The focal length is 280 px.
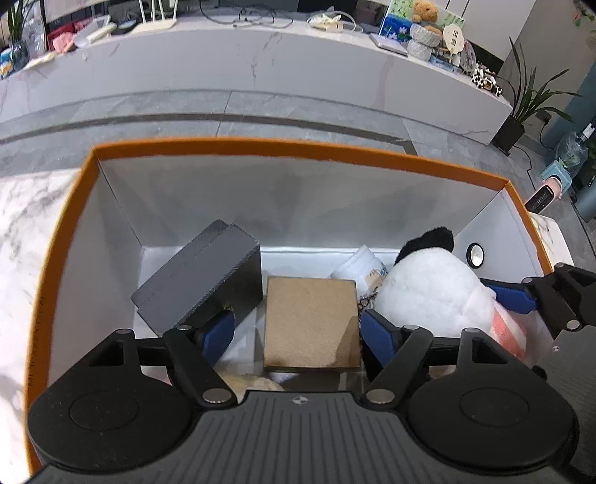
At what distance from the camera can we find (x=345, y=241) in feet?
0.759

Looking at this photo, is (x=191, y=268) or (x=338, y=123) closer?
(x=191, y=268)

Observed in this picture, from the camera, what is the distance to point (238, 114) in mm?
978

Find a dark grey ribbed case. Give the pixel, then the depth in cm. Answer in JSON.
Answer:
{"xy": [197, 277], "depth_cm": 13.8}

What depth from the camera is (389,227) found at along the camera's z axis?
215 millimetres

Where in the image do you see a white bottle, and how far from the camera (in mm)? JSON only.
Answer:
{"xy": [360, 266], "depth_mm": 207}

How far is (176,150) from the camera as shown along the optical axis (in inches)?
5.19

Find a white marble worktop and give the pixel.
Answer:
(26, 231)

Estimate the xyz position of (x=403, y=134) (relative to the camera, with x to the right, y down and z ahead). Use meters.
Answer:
(0.460, -0.505, 1.097)

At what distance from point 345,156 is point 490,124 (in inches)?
60.95

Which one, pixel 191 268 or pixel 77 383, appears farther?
pixel 191 268

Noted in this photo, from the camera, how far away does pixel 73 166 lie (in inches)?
29.33

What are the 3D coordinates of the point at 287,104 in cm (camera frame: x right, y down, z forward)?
(-5.1, -60.4, 105.5)

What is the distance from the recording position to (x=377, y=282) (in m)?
0.203

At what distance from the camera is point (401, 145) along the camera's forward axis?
1.050 m

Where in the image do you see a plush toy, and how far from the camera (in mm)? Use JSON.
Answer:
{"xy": [434, 294], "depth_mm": 143}

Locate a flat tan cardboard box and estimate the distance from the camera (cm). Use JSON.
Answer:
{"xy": [311, 322], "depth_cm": 16.4}

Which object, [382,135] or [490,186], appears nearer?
[490,186]

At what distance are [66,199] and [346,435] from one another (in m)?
0.150

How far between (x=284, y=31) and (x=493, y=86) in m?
1.073

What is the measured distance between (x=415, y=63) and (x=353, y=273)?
1.174 m

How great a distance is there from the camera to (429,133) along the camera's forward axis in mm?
1158
